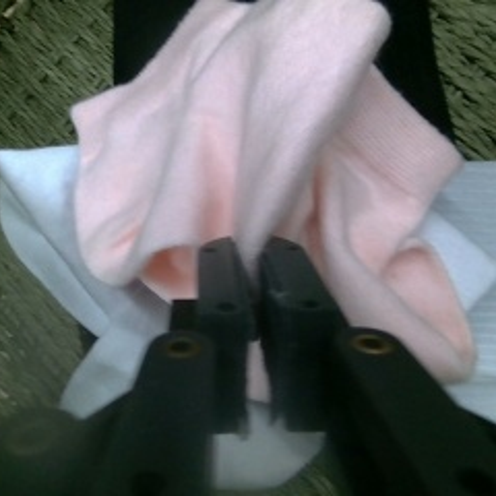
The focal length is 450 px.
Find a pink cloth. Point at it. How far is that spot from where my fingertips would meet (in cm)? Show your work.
Where the fingertips would meet: at (243, 282), depth ≈ 11.2 cm
Pink cloth: at (325, 135), depth ≈ 9.7 cm
Ahead = object depth - fingertip depth = 9.7 - 11.2 = -1.5 cm
Right of the fingertips ≈ 1.7 cm
Down from the fingertips ≈ -3.3 cm
Total distance = √(ahead² + right² + down²) = √((-1.5)² + 1.7² + (-3.3)²) = 4.0 cm
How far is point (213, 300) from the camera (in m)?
0.08
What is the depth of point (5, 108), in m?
0.20
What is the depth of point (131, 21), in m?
0.19
